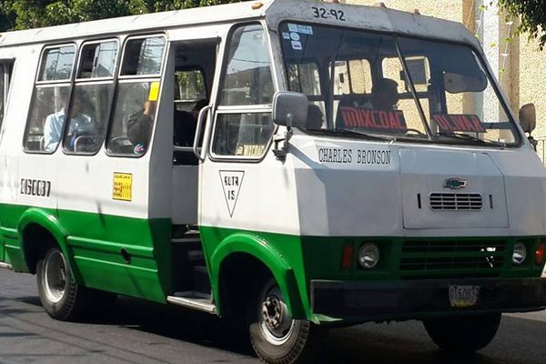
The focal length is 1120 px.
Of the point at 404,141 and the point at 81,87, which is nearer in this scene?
the point at 404,141

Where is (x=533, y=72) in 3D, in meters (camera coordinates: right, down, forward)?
(4.38, -1.84, 18.83)

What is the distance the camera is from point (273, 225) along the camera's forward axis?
783 centimetres

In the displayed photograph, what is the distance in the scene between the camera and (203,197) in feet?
28.2

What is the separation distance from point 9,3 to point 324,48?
1888 centimetres

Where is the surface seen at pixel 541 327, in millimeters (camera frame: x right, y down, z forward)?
(2529, 1365, 10539)

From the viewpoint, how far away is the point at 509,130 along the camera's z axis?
28.8ft

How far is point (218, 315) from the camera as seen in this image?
27.8 ft

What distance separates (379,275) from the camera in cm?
775

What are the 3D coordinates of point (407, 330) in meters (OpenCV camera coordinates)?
(1.23, 1.37, 10.28)

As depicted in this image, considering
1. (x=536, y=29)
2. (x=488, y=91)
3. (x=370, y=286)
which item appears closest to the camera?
(x=370, y=286)

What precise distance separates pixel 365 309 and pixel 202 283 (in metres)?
1.90

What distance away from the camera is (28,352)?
896 centimetres

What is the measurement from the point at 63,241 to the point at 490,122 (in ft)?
13.2

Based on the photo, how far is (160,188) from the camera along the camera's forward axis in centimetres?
909

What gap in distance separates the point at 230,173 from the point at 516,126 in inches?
91.3

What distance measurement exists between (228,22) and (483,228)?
8.06ft

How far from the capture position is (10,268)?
11.3 metres

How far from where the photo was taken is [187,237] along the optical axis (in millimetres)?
9188

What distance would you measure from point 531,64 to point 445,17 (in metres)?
1.79

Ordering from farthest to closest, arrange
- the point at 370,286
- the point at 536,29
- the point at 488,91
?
the point at 536,29, the point at 488,91, the point at 370,286

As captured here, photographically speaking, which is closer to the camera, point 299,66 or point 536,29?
point 299,66

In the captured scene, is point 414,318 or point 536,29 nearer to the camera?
point 414,318
